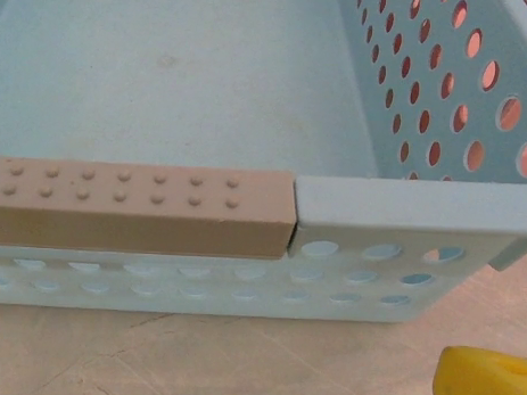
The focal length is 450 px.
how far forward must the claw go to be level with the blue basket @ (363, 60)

roughly 6.1 in

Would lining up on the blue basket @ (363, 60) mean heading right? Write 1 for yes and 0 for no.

1

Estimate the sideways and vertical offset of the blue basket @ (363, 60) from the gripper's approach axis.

right by 3.0 in; up by 1.6 in

